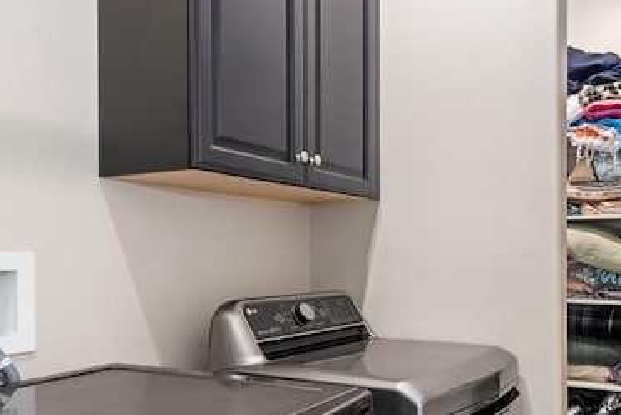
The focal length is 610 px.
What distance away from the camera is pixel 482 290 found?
1.64 m

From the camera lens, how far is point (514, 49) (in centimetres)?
165

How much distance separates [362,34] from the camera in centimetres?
178

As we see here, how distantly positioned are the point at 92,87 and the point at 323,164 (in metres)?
0.56

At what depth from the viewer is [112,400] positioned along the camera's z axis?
3.10 feet

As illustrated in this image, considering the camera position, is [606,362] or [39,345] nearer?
[39,345]

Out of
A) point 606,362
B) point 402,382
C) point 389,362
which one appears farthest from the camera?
point 606,362

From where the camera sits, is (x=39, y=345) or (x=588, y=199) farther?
(x=588, y=199)

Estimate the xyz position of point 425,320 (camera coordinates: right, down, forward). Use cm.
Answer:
(34, 33, 173)

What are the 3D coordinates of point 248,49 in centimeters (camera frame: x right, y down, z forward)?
(-13, -33, 134)

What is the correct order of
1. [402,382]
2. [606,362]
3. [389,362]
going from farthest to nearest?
[606,362] > [389,362] > [402,382]

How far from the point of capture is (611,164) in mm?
2637

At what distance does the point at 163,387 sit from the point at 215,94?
1.86ft

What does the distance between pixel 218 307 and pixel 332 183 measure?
43 cm

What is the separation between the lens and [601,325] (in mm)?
2644

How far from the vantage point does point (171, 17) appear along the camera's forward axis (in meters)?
1.24

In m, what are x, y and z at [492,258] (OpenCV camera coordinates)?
(0.50, 0.14, 1.63)

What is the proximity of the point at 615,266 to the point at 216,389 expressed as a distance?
7.16 feet

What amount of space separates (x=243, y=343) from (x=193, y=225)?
356mm

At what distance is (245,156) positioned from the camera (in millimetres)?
1318

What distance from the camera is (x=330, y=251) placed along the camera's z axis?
1.96 metres

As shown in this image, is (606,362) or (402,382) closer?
(402,382)

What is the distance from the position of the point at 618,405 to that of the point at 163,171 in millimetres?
2319
